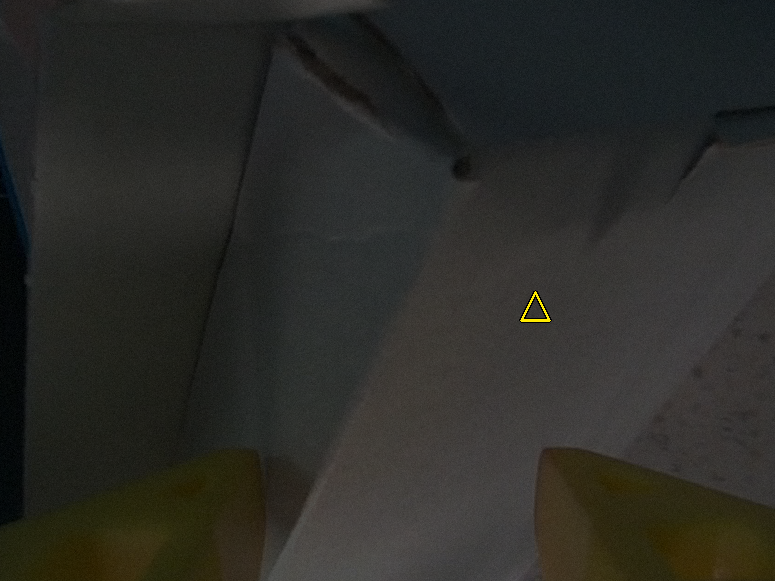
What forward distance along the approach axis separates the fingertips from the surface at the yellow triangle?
Roughly 0.007 m
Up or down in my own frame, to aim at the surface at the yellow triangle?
Up
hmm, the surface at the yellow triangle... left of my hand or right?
Right
